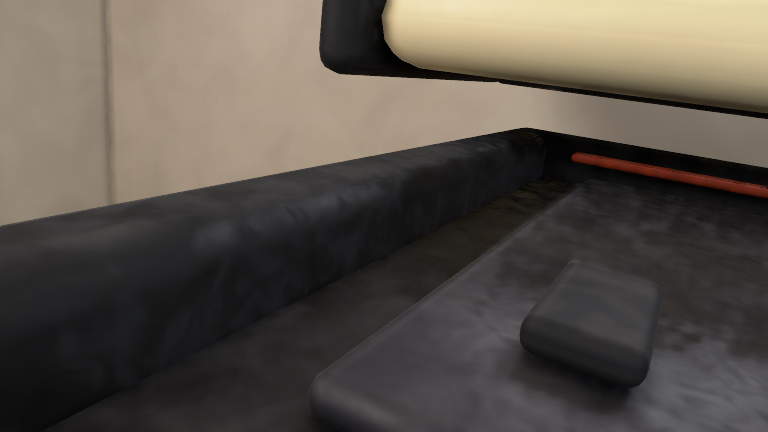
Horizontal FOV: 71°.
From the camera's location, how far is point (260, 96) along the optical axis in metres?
2.094

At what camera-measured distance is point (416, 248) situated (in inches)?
22.54

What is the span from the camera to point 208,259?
1.090ft

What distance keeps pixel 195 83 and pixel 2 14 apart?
0.755 m

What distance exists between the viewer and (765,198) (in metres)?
0.886

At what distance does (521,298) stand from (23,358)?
0.310 metres

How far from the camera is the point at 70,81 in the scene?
239.5 centimetres

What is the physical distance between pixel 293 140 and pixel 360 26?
1.403 m

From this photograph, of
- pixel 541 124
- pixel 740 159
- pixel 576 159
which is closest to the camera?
pixel 576 159

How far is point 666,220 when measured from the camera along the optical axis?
2.287ft

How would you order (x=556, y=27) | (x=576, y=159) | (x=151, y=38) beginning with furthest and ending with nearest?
(x=151, y=38), (x=576, y=159), (x=556, y=27)

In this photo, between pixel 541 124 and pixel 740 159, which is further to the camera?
pixel 541 124

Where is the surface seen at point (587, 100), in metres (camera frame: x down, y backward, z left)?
(-0.322, -1.505, -0.568)

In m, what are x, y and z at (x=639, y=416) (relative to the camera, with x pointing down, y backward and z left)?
(0.103, -0.277, -0.131)

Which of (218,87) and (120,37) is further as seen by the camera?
(120,37)

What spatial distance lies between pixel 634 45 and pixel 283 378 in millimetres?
469

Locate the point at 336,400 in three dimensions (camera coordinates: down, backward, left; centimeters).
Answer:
(9.3, -27.1, 2.4)

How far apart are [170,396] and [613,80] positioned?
52.2cm

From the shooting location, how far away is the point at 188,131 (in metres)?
2.333

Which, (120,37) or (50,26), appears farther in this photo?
(120,37)

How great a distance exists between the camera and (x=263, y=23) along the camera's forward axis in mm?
2019

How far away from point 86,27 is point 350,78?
4.471ft

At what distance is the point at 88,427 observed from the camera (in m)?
0.266
